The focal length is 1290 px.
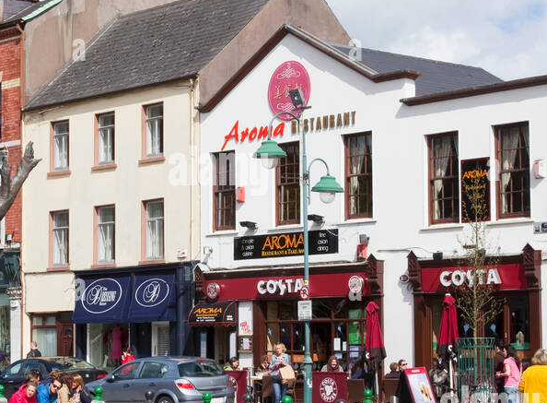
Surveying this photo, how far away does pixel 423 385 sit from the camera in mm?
28881

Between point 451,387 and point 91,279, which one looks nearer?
point 451,387

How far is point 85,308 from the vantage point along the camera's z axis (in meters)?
40.2

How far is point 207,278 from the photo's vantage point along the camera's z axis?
37090 mm

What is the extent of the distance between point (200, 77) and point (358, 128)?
6.01 meters

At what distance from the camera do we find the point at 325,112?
34.7m

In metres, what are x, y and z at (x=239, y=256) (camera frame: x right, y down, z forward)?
(-0.95, 1.55, 36.35)

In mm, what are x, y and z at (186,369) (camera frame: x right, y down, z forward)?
(-2019, 3886, 29905)

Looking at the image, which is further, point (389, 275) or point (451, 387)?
point (389, 275)

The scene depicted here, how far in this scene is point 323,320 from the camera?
34341 mm

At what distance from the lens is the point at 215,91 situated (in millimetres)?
37963

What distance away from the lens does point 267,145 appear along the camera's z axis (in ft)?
95.4

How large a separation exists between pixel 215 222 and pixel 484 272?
9596mm

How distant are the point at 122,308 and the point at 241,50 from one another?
8.56 m

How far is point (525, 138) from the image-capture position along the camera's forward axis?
30.7 metres

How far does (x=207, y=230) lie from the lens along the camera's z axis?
37384mm

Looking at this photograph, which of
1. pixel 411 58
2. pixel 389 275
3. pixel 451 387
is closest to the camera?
pixel 451 387

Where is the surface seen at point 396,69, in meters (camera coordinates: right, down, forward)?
(3.33, -3.57, 35.30)

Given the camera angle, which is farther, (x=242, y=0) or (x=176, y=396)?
(x=242, y=0)

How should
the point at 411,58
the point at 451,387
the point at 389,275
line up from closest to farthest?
1. the point at 451,387
2. the point at 389,275
3. the point at 411,58

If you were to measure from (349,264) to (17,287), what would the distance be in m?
13.9

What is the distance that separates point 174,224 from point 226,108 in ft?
12.6

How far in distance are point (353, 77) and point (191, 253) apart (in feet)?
24.3
